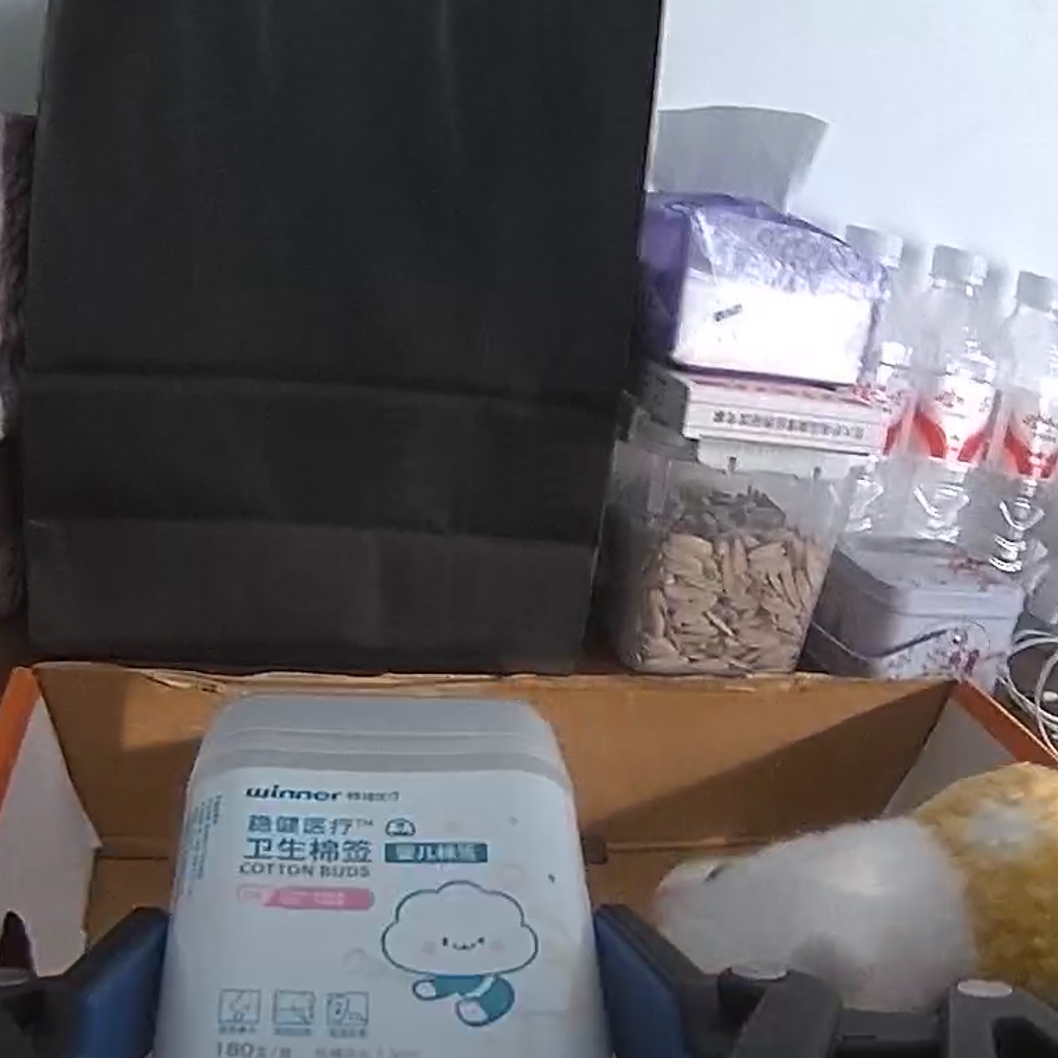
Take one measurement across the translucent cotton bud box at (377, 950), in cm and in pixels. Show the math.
Actual size ≈ 5.5 cm
Edge pixels: (169, 949), (595, 952)
Size in pixels = √((595 - 169)² + (952 - 949)²) = 426 px
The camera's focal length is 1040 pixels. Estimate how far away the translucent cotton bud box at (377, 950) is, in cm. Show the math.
Distance from the camera = focal length × actual size / size in pixels = 1040 × 5.5 / 426 = 13.4 cm
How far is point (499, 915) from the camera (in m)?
0.133
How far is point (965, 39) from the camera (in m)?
0.444
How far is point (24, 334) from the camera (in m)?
0.397
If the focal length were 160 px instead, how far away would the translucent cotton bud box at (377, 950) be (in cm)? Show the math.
Distance from the camera = focal length × actual size / size in pixels = 160 × 5.5 / 426 = 2.1 cm
